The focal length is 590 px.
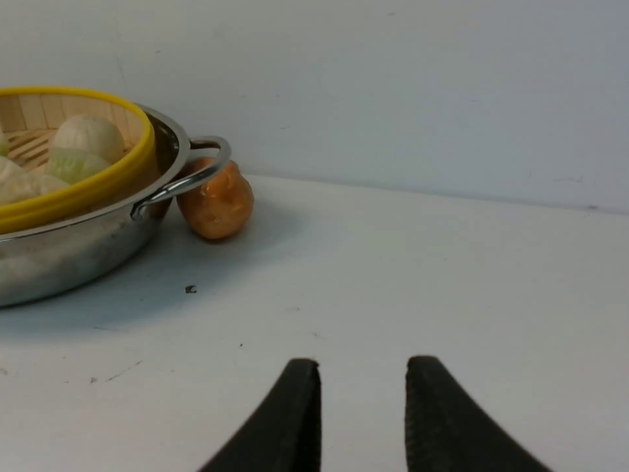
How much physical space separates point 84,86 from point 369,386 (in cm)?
42.5

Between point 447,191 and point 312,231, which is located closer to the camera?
point 312,231

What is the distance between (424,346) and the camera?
37.9 cm

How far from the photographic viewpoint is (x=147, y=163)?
43.6 cm

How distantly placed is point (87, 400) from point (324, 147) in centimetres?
32.9

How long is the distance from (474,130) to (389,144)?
79 mm

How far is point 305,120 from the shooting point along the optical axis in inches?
22.31

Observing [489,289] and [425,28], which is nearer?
[489,289]

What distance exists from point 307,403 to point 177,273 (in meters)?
0.362

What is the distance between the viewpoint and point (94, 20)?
1.825 ft

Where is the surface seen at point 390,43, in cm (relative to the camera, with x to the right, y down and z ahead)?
(6.5, -16.6, 51.4)

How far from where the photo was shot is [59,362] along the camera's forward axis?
36.0 centimetres

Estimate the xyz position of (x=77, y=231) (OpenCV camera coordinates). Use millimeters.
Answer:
(-144, -2, 371)

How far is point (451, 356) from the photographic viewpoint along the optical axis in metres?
0.370

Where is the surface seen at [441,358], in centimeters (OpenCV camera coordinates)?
(8.0, 7.7, 36.9)

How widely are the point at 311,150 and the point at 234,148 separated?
0.078m

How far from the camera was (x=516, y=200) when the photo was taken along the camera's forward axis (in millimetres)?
564

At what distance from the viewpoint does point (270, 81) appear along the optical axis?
55.4cm

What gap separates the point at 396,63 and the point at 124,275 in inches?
11.33

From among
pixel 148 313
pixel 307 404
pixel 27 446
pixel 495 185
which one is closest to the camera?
pixel 307 404

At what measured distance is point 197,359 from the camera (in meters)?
0.364

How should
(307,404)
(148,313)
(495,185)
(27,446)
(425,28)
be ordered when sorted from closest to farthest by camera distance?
1. (307,404)
2. (27,446)
3. (148,313)
4. (425,28)
5. (495,185)

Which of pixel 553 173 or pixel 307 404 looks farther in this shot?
pixel 553 173
